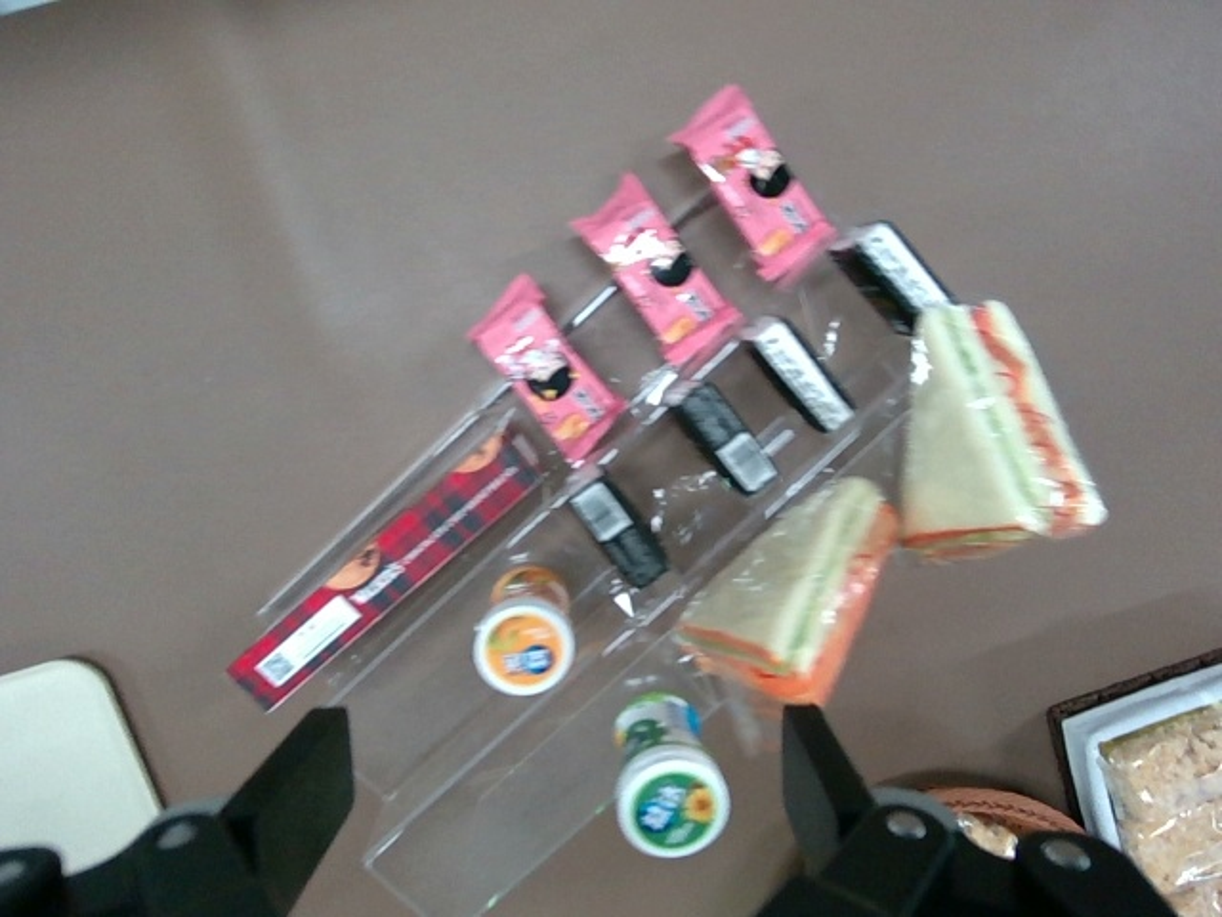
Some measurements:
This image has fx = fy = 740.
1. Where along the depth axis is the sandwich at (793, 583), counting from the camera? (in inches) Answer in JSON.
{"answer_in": 14.6}
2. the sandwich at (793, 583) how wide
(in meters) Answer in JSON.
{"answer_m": 0.078}
